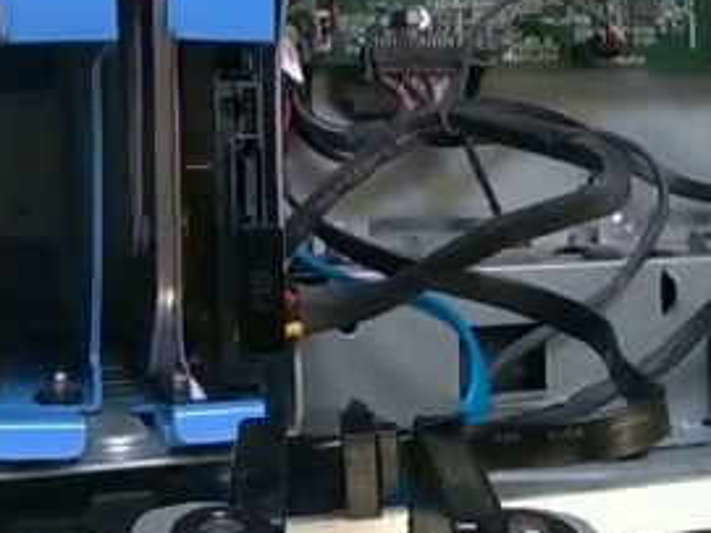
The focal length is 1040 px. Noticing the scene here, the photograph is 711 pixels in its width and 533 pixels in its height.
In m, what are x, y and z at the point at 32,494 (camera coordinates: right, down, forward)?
(-0.055, 0.039, 0.177)

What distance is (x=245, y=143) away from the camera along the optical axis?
19.3 centimetres

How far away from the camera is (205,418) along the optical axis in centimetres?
18.3

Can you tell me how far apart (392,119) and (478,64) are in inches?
1.47

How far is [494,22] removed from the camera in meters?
0.352

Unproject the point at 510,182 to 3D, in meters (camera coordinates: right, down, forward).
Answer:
(0.054, -0.030, 0.369)

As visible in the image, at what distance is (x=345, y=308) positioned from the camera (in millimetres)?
193

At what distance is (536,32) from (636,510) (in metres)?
0.201

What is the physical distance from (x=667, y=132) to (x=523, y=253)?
4.79 inches

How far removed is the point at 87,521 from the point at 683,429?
0.550 ft

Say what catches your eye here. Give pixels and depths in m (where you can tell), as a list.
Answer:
- black wires [528,221]
- disk [224,135]: 0.192 m

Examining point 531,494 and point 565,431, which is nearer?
point 565,431

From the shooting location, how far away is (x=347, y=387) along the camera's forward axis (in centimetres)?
25.6

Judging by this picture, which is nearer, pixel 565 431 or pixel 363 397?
pixel 565 431

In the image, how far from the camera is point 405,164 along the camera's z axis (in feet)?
1.162

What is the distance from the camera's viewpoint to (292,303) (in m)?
0.189

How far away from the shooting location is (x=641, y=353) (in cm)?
28.1

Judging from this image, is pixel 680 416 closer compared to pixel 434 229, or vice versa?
pixel 680 416
